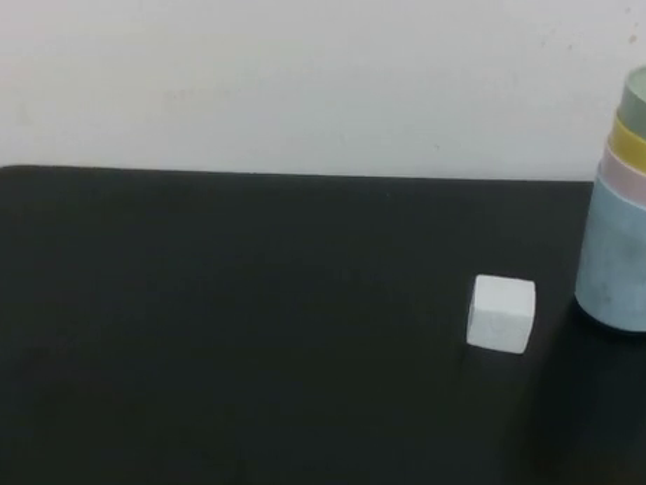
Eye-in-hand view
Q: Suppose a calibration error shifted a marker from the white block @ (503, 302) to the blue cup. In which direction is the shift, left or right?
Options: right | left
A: right
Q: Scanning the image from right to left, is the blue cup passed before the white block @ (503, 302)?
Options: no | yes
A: yes
